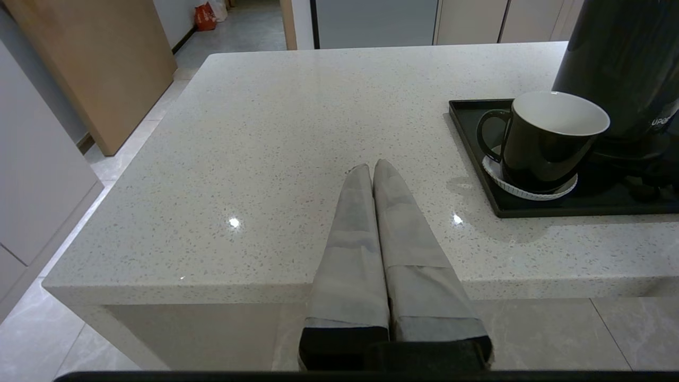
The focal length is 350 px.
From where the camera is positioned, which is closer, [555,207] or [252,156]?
[555,207]

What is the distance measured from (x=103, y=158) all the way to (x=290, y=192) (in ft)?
6.123

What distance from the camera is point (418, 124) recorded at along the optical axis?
0.490m

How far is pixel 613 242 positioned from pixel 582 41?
0.236m

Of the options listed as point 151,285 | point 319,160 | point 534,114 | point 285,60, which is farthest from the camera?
point 285,60

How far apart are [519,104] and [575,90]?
11.7 centimetres

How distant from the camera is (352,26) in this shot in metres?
1.720

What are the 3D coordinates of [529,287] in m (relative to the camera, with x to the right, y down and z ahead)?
(0.172, 0.085, 0.295)

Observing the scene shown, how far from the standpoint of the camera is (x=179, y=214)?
354 mm

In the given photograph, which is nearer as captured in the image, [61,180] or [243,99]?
[243,99]

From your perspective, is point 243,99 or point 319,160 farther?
point 243,99

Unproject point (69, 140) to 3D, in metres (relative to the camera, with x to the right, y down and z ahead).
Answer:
(-1.127, -0.216, 1.402)

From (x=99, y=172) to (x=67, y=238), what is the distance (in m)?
0.457

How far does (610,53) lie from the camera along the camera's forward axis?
1.176 ft

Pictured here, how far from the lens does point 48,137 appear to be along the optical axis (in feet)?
4.263

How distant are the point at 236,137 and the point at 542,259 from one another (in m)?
0.390

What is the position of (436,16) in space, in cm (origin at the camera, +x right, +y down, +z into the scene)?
(50.3, -88.4, 168.8)

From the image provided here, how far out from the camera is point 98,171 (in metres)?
1.716

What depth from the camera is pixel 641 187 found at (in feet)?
1.203

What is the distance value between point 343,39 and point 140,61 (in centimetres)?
133.0

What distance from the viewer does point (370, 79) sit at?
611 mm

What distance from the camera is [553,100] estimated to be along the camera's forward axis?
352mm

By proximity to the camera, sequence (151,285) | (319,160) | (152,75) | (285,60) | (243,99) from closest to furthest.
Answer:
(151,285) < (319,160) < (243,99) < (285,60) < (152,75)
